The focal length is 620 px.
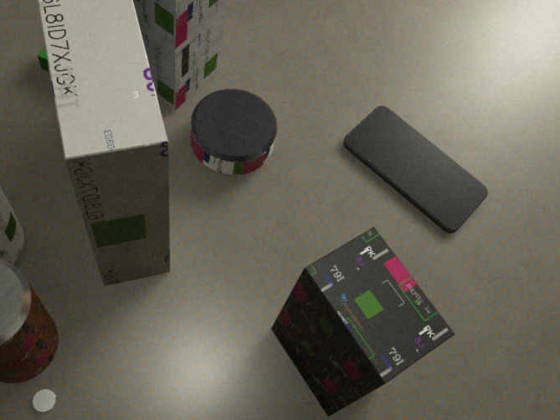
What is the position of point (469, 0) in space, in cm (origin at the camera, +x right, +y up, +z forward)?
(23.5, 25.9, 77.3)

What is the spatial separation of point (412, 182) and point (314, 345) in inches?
9.35

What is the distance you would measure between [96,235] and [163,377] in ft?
0.488

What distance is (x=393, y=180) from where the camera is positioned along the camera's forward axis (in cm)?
63.3

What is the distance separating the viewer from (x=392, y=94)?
2.267 ft

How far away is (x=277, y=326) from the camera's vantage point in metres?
0.531

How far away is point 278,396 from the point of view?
1.741ft

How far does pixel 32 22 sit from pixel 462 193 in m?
0.491

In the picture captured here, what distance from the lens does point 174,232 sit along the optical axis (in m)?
0.580

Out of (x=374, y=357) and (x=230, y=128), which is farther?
(x=230, y=128)

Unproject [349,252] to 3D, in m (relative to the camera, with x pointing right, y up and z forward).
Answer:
(0.047, -0.029, 0.423)

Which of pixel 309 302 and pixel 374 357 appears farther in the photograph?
pixel 309 302

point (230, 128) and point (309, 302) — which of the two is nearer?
point (309, 302)

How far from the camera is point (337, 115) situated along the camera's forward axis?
26.28 inches

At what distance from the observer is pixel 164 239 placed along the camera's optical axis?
49.1 centimetres

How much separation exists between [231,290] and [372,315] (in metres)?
0.190

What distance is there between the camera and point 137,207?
42.7 cm
